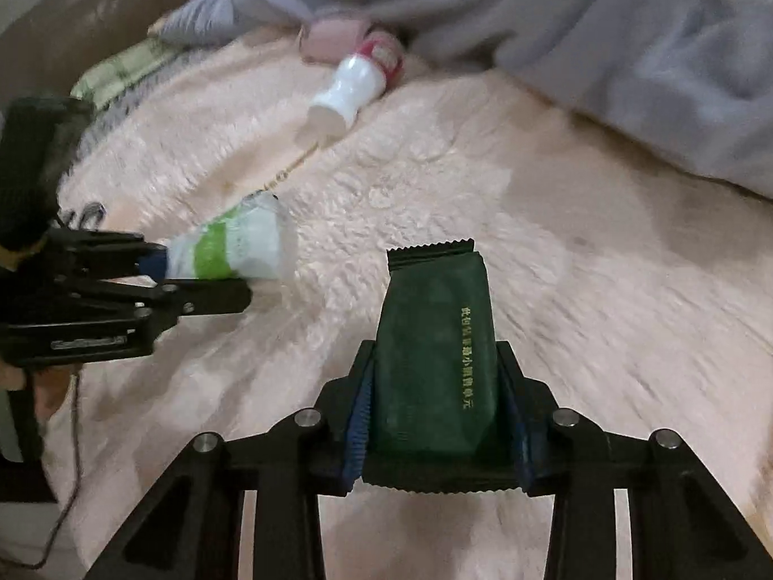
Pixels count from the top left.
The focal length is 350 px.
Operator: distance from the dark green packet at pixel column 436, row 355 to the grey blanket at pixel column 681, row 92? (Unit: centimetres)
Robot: roughly 15.5 centimetres
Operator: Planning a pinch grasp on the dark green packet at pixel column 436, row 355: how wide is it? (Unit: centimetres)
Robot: roughly 3.6 centimetres
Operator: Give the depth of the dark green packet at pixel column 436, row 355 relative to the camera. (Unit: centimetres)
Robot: roughly 9.8 centimetres
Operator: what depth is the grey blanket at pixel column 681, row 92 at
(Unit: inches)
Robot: roughly 4.5 inches
